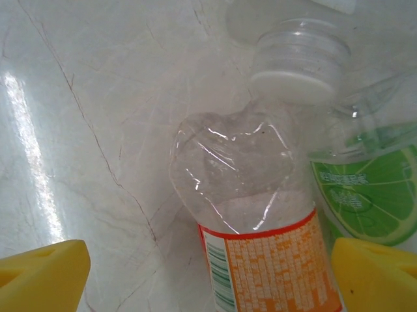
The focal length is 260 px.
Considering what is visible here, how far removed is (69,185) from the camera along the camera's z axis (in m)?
0.140

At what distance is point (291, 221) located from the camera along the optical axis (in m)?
0.084

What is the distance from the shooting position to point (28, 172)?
139mm

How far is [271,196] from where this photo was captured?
3.40 inches

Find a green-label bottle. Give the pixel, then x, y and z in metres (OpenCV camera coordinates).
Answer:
(365, 189), at (0.059, 0.012, 0.094)

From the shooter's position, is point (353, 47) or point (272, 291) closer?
point (272, 291)

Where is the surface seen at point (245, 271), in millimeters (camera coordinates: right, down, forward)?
(13, 38, 86)

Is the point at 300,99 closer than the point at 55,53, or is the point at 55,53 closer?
the point at 300,99

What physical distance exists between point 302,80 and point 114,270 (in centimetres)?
13.5

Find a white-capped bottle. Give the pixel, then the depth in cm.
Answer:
(293,72), 10.0 cm

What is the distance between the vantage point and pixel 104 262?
0.463 ft

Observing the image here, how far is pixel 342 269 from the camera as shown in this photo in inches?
3.40

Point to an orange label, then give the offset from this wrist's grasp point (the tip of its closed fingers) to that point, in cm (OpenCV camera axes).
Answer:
[279, 270], offset (2.3, 0.2, -0.9)

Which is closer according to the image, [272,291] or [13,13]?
[272,291]

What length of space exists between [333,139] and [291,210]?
0.041 m

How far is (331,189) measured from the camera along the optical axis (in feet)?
0.359

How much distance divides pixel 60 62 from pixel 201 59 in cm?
7.7

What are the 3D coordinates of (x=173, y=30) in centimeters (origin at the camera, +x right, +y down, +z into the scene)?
(-1.8, -7.0, 14.1)

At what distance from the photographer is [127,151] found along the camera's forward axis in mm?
141
